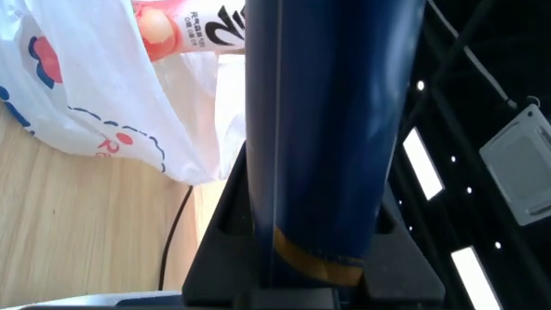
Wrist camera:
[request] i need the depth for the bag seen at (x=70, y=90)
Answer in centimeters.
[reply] 17.2 cm
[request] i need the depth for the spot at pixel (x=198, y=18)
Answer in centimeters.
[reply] 27.5 cm
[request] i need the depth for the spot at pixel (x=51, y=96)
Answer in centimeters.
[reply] 17.2 cm
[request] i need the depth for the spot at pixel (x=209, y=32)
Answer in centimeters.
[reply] 28.2 cm
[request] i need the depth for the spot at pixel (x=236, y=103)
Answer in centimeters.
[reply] 26.3 cm
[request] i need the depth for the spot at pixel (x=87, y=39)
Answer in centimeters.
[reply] 16.2 cm
